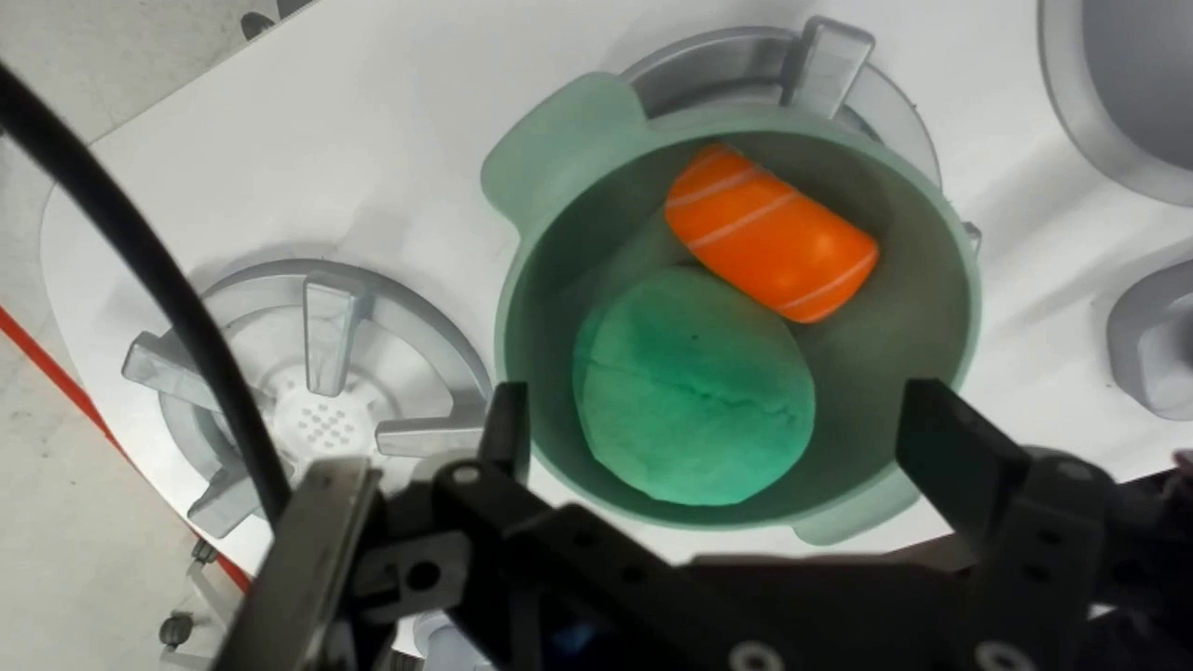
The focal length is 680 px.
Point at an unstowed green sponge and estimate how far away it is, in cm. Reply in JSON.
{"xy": [690, 369], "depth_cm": 16.0}
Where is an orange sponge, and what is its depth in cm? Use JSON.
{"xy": [768, 239], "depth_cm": 16.7}
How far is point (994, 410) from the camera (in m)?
0.266
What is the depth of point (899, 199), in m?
0.161
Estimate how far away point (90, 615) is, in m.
1.787
